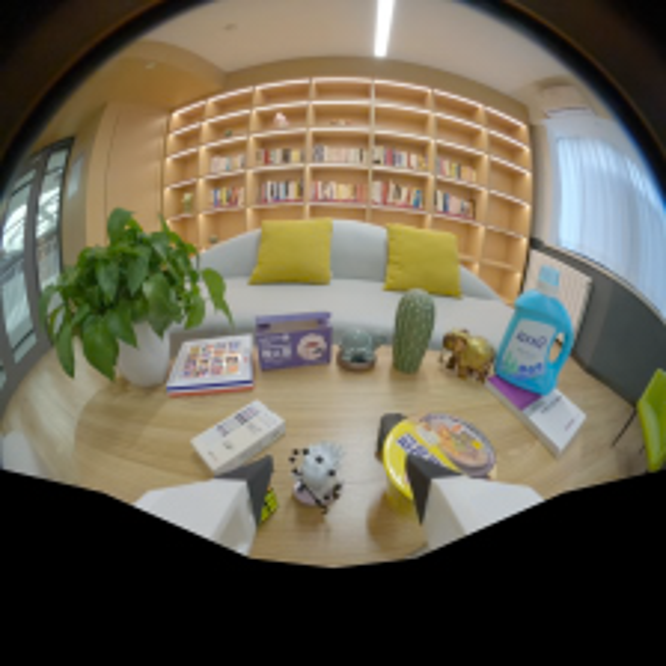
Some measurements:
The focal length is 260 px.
Prompt: Determine the additional camera distance of pixel (260, 153) over pixel (263, 280). A rough figure will do.
Response: That's about 0.8 m.

Prompt: Where along the depth axis is pixel (429, 477), counting from the camera? A rough figure will do.
Response: Maybe 0.1 m.

Prompt: Pick the nearer of pixel (408, 191) and pixel (165, 352).
Response: Pixel (165, 352) sits closer.

Prompt: Estimate how far from the lens pixel (170, 153) is. A rough figure will do.
Response: Somewhere near 1.9 m.

Prompt: Using depth, how far is pixel (165, 352) from pixel (408, 191)? A rough figure will do.
Response: It's about 2.5 m.

Prompt: Pixel (242, 530) closer than 0.042 m to the lens? (Y/N)
Response: N.

